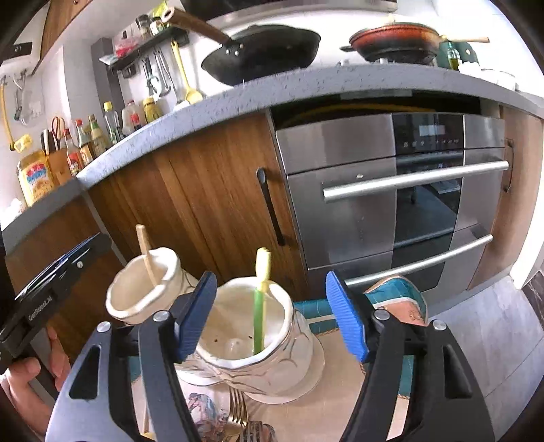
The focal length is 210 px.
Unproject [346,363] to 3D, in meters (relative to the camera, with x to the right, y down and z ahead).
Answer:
(0.083, 0.152, 0.177)

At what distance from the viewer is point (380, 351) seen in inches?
2.11

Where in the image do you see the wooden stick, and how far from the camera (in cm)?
[147,253], 18.4 cm

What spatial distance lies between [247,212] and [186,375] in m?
0.287

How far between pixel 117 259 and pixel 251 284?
1.637 feet

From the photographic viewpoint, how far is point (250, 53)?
37.6 cm

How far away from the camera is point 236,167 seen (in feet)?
1.116

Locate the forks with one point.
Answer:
(238, 415)

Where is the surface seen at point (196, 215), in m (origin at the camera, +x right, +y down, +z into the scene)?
(-0.143, -0.015, 0.392)

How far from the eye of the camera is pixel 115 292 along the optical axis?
14.8cm

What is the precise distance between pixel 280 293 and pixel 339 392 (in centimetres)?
13.5

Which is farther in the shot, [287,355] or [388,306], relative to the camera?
[388,306]

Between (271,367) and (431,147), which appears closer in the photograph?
(271,367)

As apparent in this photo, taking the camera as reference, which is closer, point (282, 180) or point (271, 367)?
point (271, 367)

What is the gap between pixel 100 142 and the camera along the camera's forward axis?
1.993ft

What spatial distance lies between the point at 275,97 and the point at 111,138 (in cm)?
72.0

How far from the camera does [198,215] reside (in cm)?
39.2

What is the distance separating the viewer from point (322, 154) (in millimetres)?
320

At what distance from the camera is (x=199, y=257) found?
0.446m
